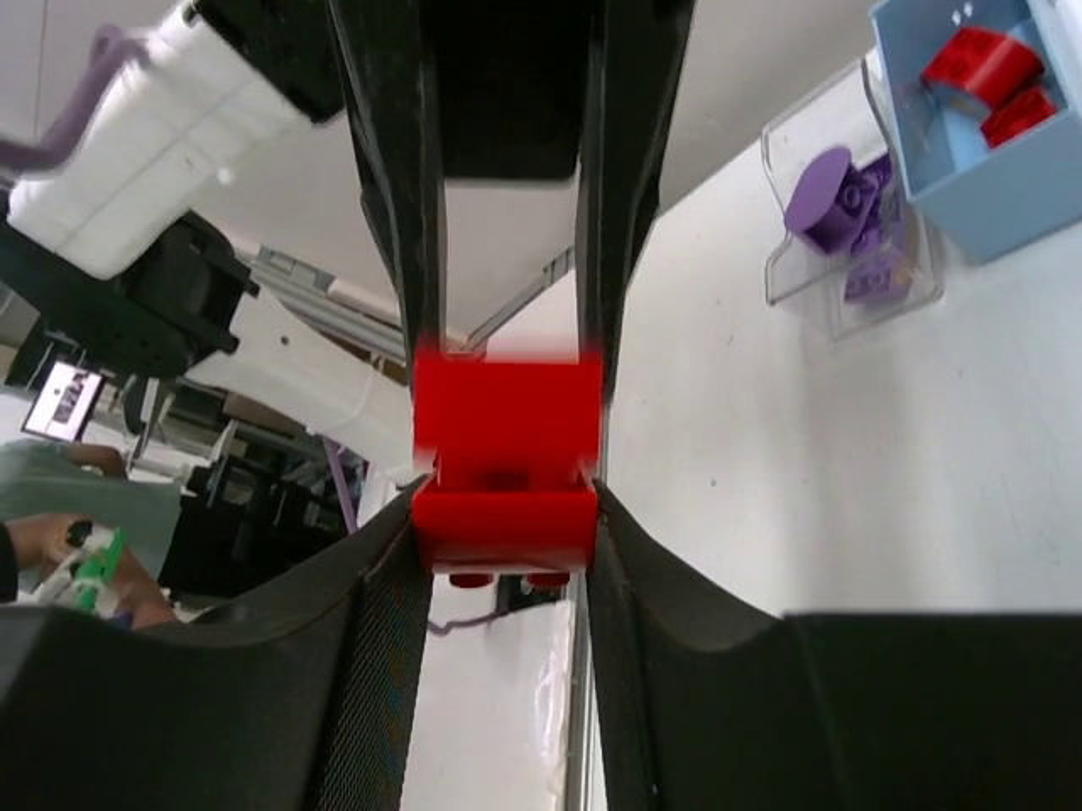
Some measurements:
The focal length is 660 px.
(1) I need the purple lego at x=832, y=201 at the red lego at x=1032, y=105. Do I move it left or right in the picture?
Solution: right
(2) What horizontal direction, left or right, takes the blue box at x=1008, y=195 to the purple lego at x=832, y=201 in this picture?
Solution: left
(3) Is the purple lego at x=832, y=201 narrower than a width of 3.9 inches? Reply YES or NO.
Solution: YES
